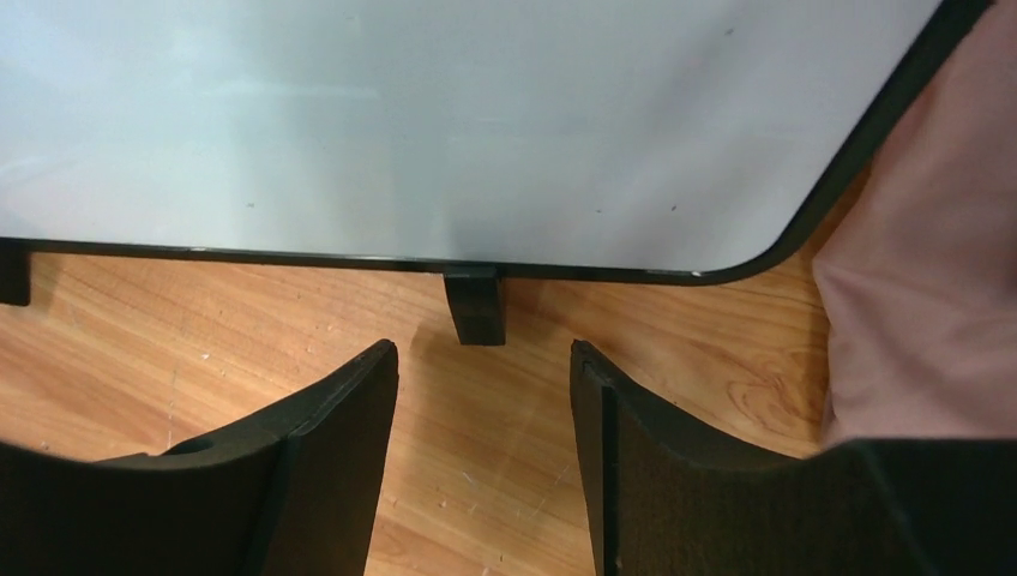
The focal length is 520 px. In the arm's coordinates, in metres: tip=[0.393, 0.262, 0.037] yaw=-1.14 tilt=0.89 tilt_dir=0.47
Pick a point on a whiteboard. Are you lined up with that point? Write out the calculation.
Whiteboard: at (559, 132)
Going straight down, the gripper lands at: (484, 351)
Gap right in the picture ≈ 0.019 m
Gap up in the picture ≈ 0.047 m
Picture right, in the arm's axes = (cos(yaw), sin(yaw)) = (cos(-1.14), sin(-1.14)) = (0.418, -0.909)
Picture up, in the arm's axes = (-sin(yaw), cos(yaw)) = (0.909, 0.418)
Move = gap right × picture right + gap up × picture up = 0.019 × (0.418, -0.909) + 0.047 × (0.909, 0.418) = (0.051, 0.002) m
New position = tip + move = (0.393, 0.262) + (0.051, 0.002) = (0.444, 0.264) m
Length of the move = √(0.051² + 0.002²) = 0.051 m
Lined up (within 0.02 m)? 0.051 ≥ 0.02, so no
